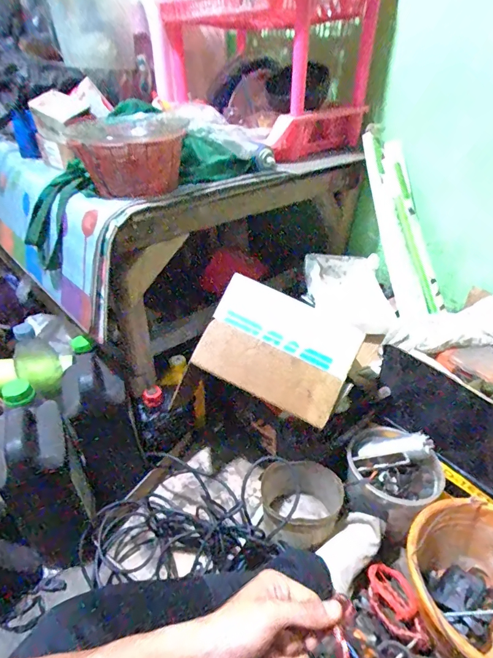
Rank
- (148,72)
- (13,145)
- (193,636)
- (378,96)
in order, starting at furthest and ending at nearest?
(13,145)
(148,72)
(378,96)
(193,636)

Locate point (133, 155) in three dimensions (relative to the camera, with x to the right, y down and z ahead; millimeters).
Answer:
(-176, -270, 596)

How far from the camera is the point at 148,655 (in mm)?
319

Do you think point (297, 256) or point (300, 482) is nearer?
point (300, 482)

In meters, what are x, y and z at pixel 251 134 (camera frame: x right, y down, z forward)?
(0.010, -0.383, 0.751)

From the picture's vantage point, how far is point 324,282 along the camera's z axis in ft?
3.344

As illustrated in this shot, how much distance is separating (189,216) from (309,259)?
38.4cm

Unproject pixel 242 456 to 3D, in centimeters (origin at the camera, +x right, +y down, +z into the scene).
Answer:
(-0.9, 30.4, 90.8)

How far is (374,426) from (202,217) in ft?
1.814

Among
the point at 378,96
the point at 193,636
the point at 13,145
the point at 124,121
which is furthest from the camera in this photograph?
the point at 13,145

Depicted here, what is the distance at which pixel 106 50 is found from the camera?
3.289ft

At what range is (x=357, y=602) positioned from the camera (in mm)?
679

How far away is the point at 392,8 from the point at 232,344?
778 millimetres

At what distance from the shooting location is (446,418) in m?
0.731

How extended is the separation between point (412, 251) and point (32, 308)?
1.195 metres

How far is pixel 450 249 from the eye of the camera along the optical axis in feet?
3.007

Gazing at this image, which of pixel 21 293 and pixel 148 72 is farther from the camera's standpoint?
pixel 21 293

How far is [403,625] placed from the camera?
0.605m

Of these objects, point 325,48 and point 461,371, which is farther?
point 325,48

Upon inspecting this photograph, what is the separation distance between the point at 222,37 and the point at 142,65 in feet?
0.761

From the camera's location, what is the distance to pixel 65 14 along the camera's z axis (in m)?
0.783

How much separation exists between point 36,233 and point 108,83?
2.232 ft

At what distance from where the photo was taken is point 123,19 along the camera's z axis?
902 millimetres
